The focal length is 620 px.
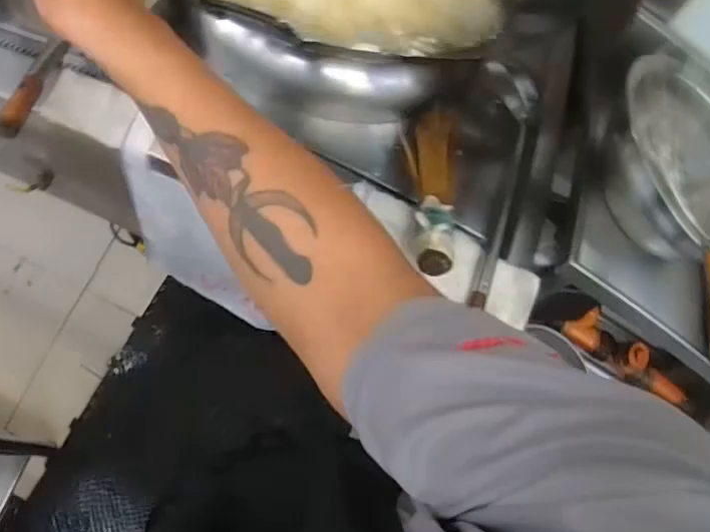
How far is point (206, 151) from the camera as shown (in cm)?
35.9

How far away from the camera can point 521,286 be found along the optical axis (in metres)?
0.82

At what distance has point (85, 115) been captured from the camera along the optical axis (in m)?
0.77

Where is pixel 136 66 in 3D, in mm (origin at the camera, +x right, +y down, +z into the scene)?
(-129, -126, 351)

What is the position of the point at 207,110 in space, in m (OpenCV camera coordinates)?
(-0.085, -0.095, 0.357)

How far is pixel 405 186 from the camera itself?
90.6cm

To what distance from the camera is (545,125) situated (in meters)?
0.95

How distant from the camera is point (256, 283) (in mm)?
371

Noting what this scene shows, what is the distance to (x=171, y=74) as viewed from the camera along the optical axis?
0.35 metres

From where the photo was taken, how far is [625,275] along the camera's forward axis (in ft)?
2.68

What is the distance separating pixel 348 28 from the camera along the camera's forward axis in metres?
0.71
